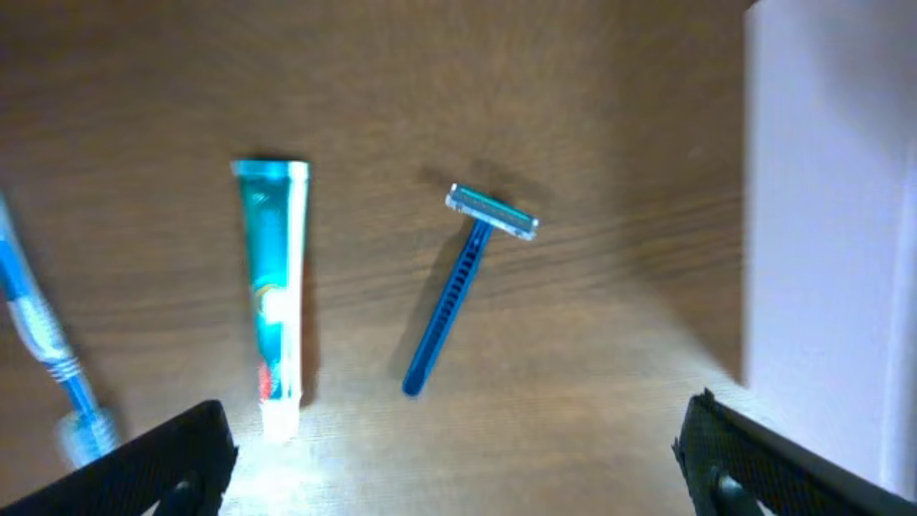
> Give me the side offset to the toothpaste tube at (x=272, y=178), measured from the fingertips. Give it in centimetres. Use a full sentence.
Relative to the jaws, the side-to-side position of the toothpaste tube at (x=272, y=178) is 9.2 cm to the left.
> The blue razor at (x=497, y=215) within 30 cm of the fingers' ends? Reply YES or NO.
YES
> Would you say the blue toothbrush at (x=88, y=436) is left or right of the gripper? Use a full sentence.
To center on the blue toothbrush at (x=88, y=436), the arm must translate left.
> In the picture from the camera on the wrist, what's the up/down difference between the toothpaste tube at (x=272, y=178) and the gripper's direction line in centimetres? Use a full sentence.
In the gripper's frame, the toothpaste tube at (x=272, y=178) sits relative to its pointing line, up or down, at 0.6 cm up.
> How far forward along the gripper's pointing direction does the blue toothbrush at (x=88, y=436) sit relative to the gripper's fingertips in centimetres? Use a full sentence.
To be level with the blue toothbrush at (x=88, y=436), the gripper must still advance 12.4 cm.
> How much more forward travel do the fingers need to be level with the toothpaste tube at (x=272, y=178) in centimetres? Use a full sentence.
The toothpaste tube at (x=272, y=178) lies ahead of the gripper tips, along the gripper axis, by 15.4 cm.
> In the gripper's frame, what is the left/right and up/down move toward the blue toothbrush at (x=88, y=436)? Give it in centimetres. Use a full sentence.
Aligning the claw with the blue toothbrush at (x=88, y=436) in the gripper's frame takes 21.5 cm to the left and 13.9 cm down.
